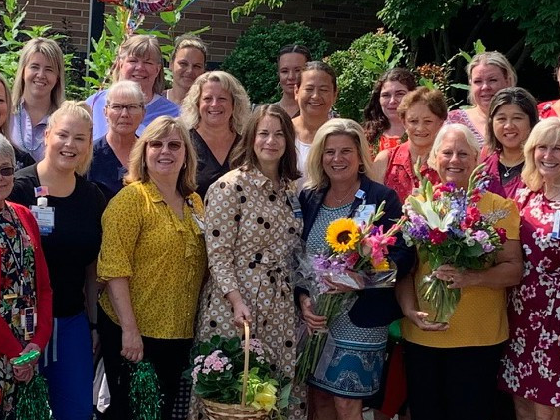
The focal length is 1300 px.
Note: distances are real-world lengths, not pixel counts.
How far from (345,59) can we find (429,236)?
875cm

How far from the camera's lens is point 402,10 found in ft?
49.4

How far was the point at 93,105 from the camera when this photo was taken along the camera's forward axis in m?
7.51

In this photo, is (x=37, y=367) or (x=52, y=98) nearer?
(x=37, y=367)

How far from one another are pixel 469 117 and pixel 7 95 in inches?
97.0

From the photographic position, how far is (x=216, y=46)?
18218 mm

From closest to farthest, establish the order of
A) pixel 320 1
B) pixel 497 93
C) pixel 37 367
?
1. pixel 37 367
2. pixel 497 93
3. pixel 320 1

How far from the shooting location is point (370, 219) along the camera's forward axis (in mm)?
5844

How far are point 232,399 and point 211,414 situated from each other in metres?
0.13

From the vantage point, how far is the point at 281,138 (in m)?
6.00

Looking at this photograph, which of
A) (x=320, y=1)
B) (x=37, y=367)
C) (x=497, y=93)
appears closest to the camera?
(x=37, y=367)

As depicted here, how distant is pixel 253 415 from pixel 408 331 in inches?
34.4

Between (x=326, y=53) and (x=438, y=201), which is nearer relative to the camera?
(x=438, y=201)

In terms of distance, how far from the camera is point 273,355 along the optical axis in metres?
5.96

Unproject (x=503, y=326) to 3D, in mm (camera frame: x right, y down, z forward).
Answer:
(1038, 543, 5955)

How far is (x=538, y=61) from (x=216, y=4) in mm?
5634

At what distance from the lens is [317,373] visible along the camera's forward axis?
6.07 m

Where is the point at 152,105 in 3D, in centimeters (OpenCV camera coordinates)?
(-71, -58, 741)

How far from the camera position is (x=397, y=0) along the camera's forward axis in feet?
48.8

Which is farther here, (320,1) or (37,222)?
(320,1)

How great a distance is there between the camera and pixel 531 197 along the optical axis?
19.5 ft

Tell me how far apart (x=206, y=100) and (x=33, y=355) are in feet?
5.57

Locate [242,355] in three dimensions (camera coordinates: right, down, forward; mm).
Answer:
(-166, 643, 5749)
